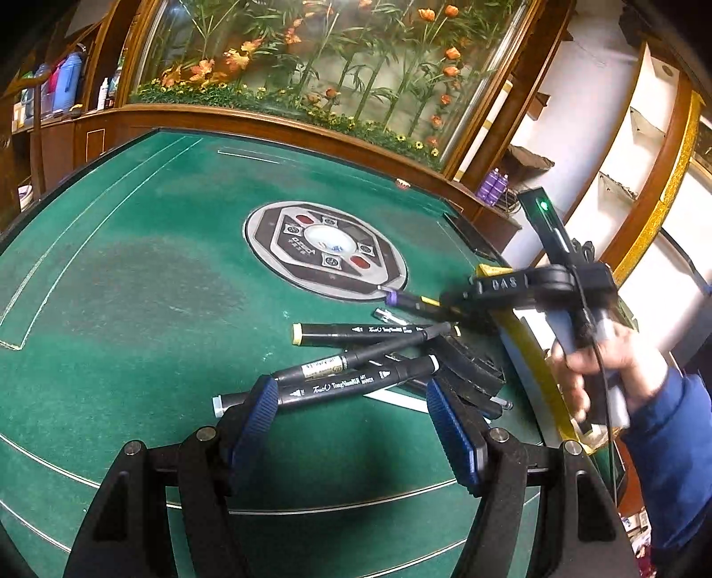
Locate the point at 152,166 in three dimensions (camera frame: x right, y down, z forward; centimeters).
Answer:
(-30.7, -21.8, 29.7)

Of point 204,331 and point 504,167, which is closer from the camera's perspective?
point 204,331

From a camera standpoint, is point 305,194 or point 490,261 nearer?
point 305,194

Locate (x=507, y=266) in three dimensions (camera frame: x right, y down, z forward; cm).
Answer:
(33.8, -8.8, 52.0)

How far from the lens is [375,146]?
119.4cm

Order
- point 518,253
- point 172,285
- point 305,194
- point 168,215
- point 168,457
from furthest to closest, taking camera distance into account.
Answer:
point 518,253, point 305,194, point 168,215, point 172,285, point 168,457

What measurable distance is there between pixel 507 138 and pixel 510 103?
0.254 meters

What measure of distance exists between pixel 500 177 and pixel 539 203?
1.456 meters

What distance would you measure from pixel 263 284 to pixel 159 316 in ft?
0.294

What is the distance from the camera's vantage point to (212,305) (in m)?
0.181

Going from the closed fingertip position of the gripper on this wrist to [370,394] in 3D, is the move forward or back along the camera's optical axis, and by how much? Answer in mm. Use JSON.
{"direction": "forward", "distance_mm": 43}

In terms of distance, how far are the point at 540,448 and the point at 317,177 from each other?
507 mm

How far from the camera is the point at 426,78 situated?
100.8 centimetres

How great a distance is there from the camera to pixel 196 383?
137mm

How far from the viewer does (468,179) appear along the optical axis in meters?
1.478

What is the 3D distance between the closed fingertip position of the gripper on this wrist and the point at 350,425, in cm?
4.8

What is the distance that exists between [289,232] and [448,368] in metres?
0.215

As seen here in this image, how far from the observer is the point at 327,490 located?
4.84 inches

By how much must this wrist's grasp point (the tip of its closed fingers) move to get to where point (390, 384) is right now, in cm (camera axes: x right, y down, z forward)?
(2.5, 1.5, 3.8)

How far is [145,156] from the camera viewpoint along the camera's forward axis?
31.2 centimetres

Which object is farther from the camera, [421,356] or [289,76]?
[289,76]

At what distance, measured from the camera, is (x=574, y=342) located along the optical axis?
6.60 inches

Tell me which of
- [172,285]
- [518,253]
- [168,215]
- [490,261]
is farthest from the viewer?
[518,253]

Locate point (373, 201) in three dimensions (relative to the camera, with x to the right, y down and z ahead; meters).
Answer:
(0.039, -0.195, 0.478)

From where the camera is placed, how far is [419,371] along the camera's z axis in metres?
0.178

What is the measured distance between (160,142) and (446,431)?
638 mm

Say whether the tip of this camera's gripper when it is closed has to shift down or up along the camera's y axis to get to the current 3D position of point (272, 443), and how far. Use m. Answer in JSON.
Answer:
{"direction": "down", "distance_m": 0.040}
